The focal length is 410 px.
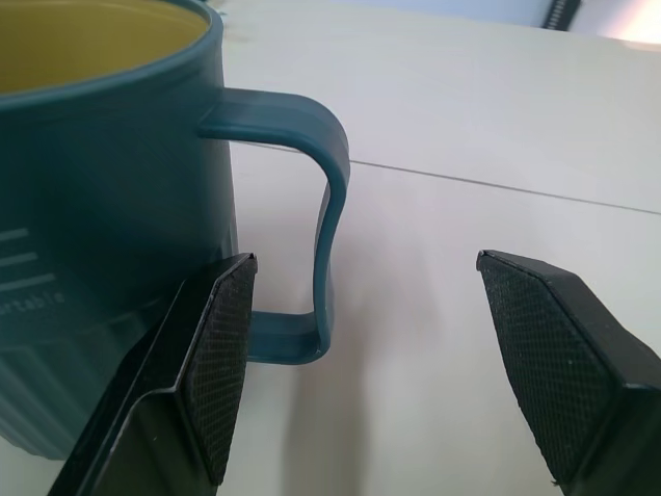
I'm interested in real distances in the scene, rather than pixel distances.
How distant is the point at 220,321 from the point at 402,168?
0.19m

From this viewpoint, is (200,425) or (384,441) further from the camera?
(384,441)

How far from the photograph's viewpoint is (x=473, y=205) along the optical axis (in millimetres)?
221

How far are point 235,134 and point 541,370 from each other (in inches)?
2.70

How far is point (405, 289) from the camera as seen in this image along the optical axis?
0.17 meters

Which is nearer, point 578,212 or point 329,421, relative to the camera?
point 329,421

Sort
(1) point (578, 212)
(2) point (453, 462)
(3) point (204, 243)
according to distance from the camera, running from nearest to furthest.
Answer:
(3) point (204, 243) → (2) point (453, 462) → (1) point (578, 212)

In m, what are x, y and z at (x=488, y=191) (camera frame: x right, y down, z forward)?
(0.090, -0.032, 0.233)

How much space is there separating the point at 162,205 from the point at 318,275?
42mm

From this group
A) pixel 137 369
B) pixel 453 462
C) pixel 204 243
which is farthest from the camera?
pixel 453 462

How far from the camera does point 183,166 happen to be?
73 mm

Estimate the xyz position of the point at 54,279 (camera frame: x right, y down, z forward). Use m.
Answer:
(-0.045, 0.005, 0.066)

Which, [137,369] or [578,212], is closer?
[137,369]

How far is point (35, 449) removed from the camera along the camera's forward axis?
0.11m

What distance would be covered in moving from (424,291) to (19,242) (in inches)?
5.40

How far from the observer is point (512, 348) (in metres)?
0.08

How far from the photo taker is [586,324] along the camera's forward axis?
0.06m

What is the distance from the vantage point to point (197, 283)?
0.249ft

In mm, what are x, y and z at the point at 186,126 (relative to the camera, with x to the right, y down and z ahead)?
(-25, -21, 71)

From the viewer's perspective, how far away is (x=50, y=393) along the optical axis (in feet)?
0.28

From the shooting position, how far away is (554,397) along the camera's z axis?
0.07 meters

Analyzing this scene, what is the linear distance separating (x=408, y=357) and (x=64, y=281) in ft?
0.37

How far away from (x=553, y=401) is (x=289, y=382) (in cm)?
8.7
